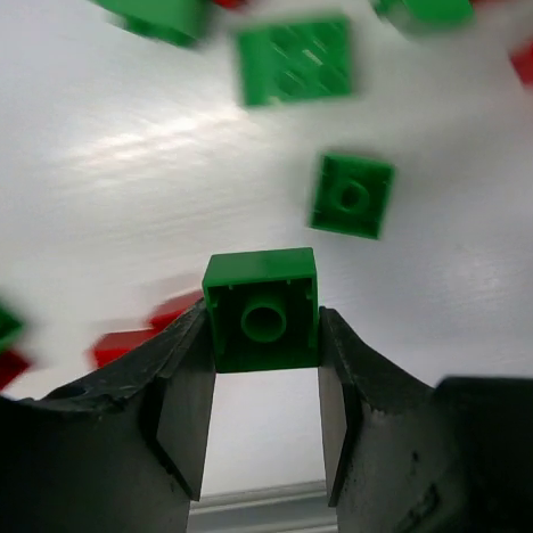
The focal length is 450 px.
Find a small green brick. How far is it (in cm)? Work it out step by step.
Location: (352, 191)
Endpoints: (345, 233), (360, 158)
Apparent size = √((360 - 345)² + (233 - 158)²) = 76 px
Real size ≈ 3.2 cm
Distance = focal length × real size / apparent size = 450 × 3.2 / 76 = 18.9 cm
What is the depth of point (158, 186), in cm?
21.4
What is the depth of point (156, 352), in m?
0.098
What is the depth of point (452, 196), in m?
0.206
